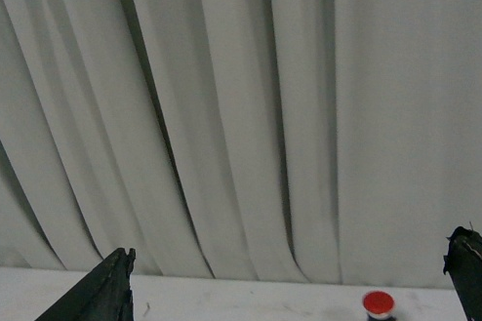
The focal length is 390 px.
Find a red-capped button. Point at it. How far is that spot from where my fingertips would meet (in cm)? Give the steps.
Where the fingertips would meet: pixel (272, 250), depth ≈ 10.0 cm
Red-capped button: pixel (379, 303), depth ≈ 47.9 cm
Forward = object depth - fingertip depth = 47.9 - 10.0 = 37.9 cm
Right of the fingertips ≈ 16.2 cm
Down from the fingertips ≈ 15.3 cm
Distance = √(forward² + right² + down²) = √(37.9² + 16.2² + 15.3²) = 44.0 cm
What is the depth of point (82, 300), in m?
0.077
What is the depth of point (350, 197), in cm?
53.1
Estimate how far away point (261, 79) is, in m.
0.492
